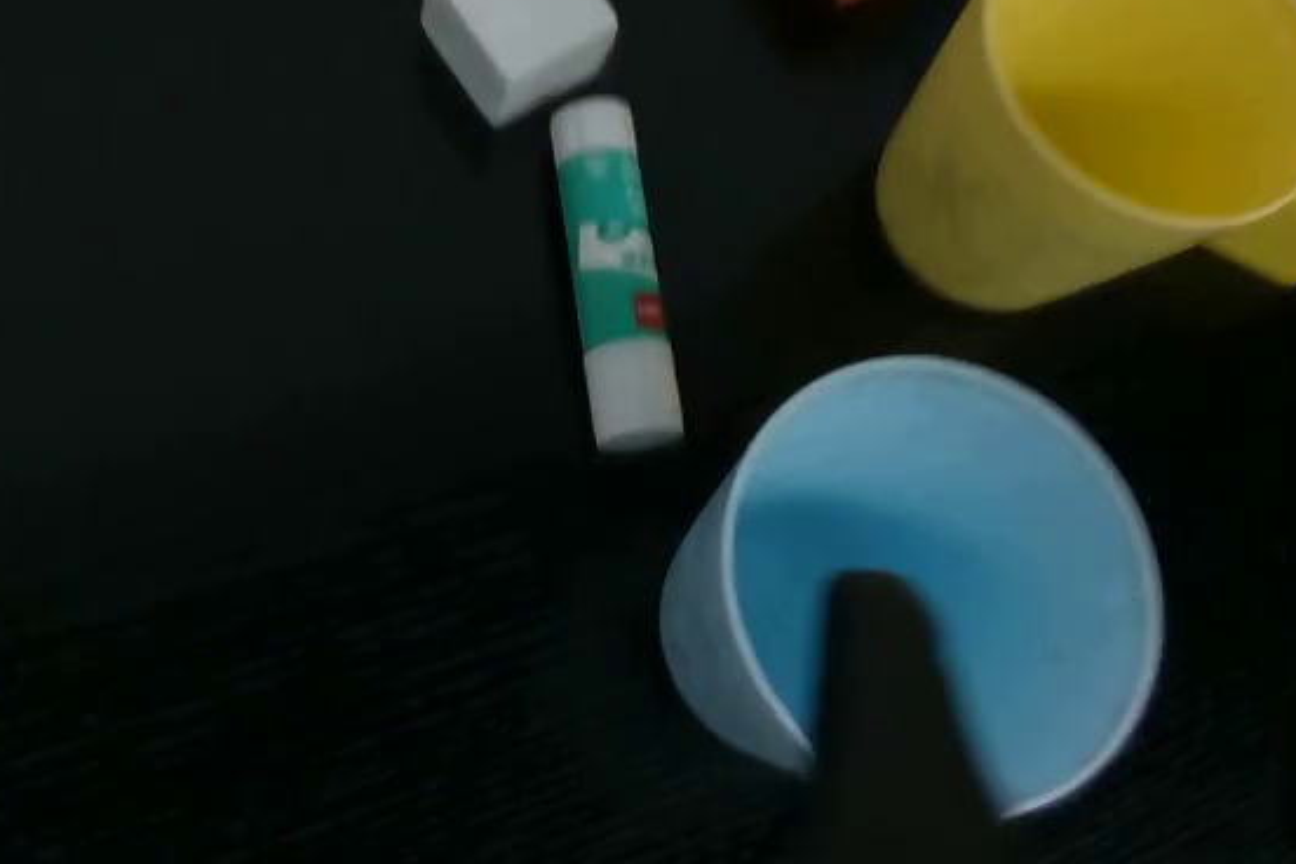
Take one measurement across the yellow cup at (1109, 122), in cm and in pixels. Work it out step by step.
True size ≈ 7.3 cm
Endpoints: (954, 29), (1268, 218)
Size in the image = √((1268 - 954)² + (218 - 29)²) = 366 px
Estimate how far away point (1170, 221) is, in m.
0.28
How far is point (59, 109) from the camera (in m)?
0.35
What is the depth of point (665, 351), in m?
0.34
